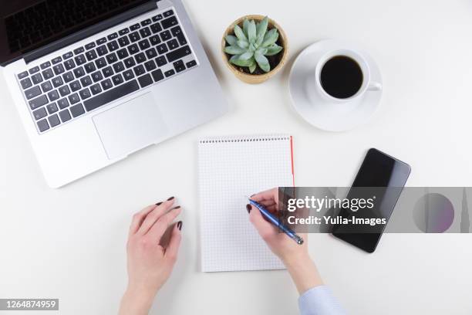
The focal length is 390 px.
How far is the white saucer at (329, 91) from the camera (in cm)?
85.4
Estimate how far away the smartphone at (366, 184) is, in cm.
86.7
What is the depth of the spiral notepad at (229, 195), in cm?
87.5
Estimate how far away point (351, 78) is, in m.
0.788
